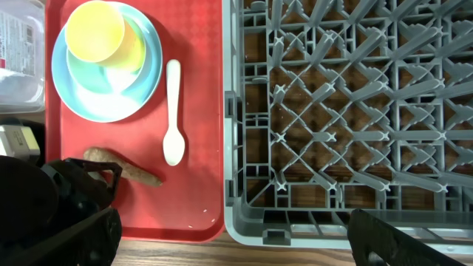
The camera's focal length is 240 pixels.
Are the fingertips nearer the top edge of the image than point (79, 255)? Yes
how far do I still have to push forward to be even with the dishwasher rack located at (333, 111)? 25.2 centimeters
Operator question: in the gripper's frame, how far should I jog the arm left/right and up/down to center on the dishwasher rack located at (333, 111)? Right: 14.0 centimeters, down: 4.3 centimeters
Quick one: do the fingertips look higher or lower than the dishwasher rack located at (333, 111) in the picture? Lower
